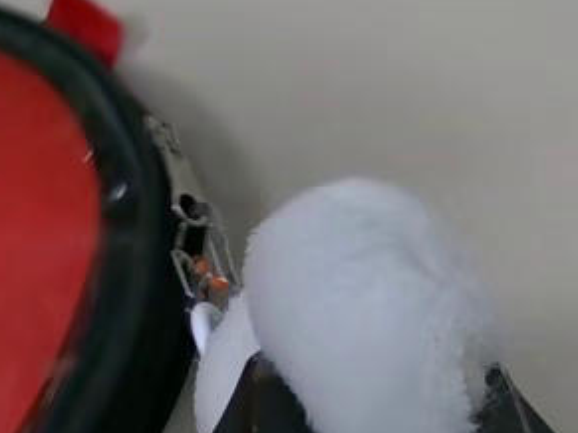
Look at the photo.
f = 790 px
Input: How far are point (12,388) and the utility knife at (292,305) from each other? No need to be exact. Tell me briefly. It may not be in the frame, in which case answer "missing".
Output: missing
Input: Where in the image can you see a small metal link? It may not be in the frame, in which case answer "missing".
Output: (197,265)
